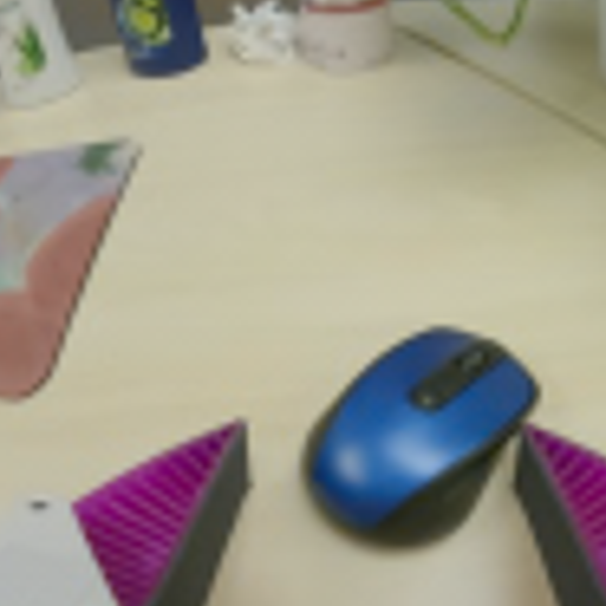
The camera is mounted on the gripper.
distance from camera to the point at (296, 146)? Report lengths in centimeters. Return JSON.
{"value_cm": 34.9}
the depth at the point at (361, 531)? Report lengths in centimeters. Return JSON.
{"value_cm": 17.8}
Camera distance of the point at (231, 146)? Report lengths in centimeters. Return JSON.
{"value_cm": 35.9}
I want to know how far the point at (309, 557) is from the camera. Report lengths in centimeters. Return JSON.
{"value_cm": 19.1}
